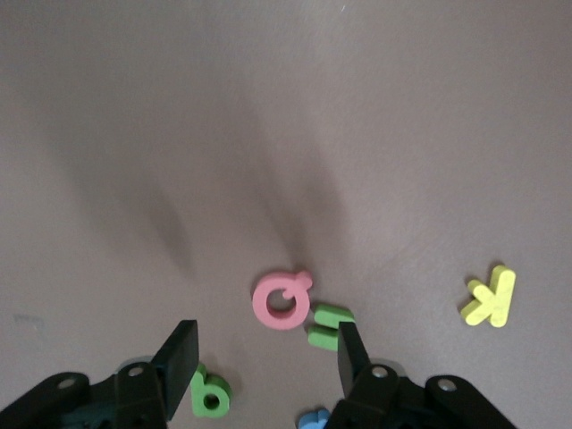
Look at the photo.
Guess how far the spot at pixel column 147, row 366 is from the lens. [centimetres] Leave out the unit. 12
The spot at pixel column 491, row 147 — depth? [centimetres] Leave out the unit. 18
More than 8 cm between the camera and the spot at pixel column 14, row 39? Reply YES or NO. YES
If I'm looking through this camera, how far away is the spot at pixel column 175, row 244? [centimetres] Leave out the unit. 20
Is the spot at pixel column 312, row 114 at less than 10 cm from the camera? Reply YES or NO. NO
